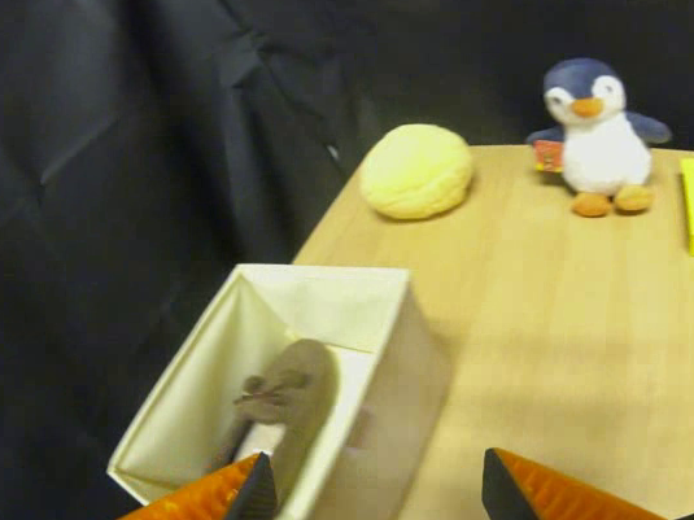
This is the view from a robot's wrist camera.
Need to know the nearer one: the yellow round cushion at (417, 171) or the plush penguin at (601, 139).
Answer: The plush penguin
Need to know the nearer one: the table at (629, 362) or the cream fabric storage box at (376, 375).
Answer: The cream fabric storage box
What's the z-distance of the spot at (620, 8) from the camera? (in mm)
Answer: About 431 mm
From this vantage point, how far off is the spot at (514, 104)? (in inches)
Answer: About 27.3 in
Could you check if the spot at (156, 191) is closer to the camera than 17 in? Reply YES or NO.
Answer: NO
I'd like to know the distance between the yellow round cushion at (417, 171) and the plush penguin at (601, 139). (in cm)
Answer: About 24.8 cm
